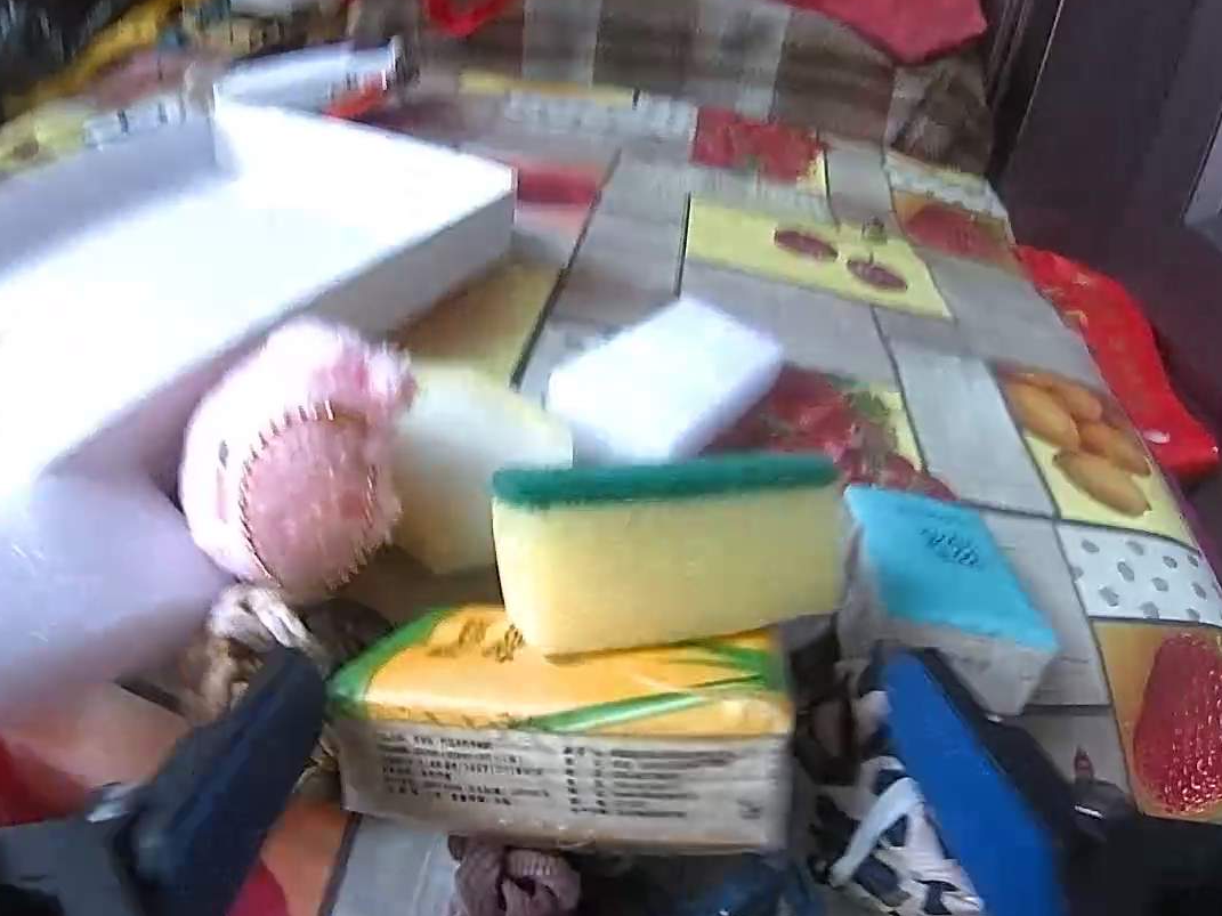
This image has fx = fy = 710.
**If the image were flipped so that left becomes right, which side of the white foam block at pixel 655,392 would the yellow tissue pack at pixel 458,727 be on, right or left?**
Right.

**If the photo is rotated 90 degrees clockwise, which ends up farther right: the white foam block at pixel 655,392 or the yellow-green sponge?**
The white foam block.

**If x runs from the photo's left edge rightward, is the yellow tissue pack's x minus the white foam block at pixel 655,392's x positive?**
No.

